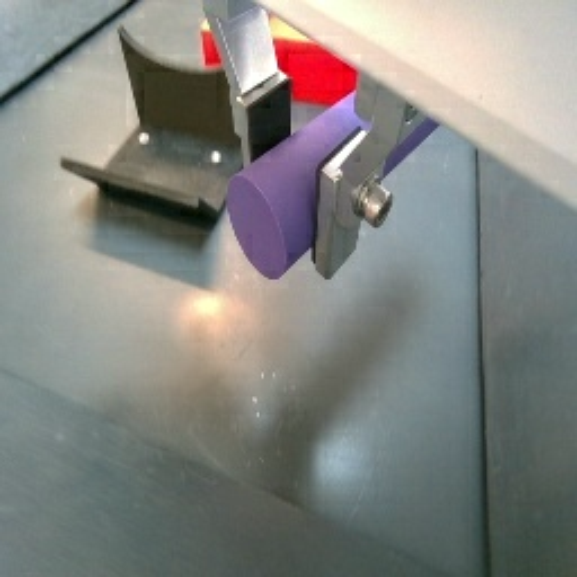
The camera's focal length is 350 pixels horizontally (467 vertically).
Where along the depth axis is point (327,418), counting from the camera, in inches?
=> approx. 8.3 inches
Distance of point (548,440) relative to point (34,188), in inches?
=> approx. 15.8 inches
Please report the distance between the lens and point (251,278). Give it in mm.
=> approx. 264 millimeters
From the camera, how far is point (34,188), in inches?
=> approx. 12.4 inches
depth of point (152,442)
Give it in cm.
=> approx. 18.7 centimeters
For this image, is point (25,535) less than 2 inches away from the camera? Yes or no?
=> no
